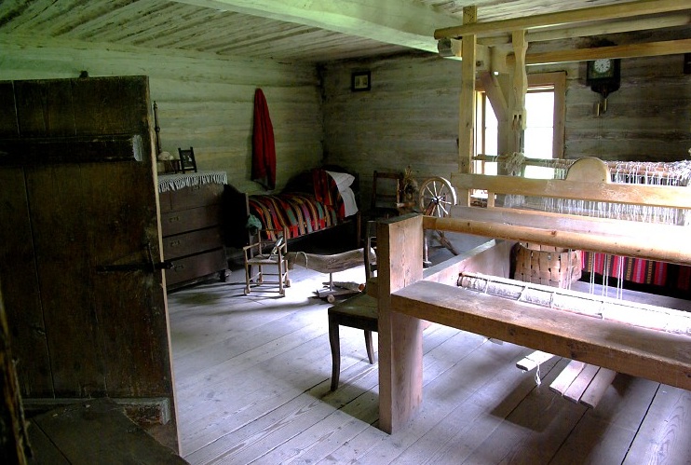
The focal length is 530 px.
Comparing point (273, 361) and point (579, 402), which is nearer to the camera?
point (579, 402)

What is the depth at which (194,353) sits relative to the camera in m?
3.40

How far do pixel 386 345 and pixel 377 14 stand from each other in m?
2.00

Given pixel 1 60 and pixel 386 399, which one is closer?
pixel 386 399

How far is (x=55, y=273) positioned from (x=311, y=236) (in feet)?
15.0

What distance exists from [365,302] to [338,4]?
1.65m

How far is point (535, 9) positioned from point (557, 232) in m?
2.12

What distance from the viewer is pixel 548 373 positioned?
299 centimetres

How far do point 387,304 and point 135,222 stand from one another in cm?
109

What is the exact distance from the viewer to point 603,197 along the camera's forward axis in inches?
95.7

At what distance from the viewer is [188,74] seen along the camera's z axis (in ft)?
17.1

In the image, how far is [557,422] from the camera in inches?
98.6

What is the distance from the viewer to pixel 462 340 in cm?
347

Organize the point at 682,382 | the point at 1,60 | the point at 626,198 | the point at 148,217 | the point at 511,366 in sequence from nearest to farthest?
the point at 682,382 → the point at 148,217 → the point at 626,198 → the point at 511,366 → the point at 1,60

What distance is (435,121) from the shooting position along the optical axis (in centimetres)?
548

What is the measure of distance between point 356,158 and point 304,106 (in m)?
0.91

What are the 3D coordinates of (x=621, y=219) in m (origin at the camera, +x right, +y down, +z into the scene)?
(1.37, -0.06, 2.65)

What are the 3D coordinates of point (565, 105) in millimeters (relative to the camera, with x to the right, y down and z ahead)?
(1848, -1063, 4480)

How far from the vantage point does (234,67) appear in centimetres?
563

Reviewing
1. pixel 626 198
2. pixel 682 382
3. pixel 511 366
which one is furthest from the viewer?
pixel 511 366

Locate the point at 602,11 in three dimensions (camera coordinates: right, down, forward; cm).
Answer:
(123, -105, 255)

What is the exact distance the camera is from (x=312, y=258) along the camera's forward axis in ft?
13.4

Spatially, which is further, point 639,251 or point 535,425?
point 535,425
